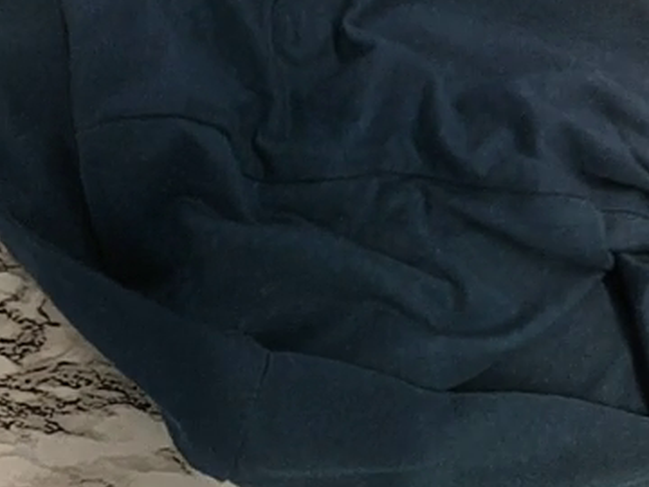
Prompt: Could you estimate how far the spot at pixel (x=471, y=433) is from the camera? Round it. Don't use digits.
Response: sixteen centimetres

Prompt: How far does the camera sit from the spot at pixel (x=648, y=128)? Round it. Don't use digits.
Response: eighteen centimetres

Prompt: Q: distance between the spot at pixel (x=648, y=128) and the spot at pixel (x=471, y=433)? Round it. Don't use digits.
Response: eleven centimetres

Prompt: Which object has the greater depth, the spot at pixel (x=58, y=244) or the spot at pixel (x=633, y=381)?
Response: the spot at pixel (x=633, y=381)

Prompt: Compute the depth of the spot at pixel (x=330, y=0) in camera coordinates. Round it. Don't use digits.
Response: seventeen centimetres

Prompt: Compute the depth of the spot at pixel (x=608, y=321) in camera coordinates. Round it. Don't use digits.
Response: eighteen centimetres

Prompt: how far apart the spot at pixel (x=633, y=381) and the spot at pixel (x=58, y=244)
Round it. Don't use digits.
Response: eighteen centimetres

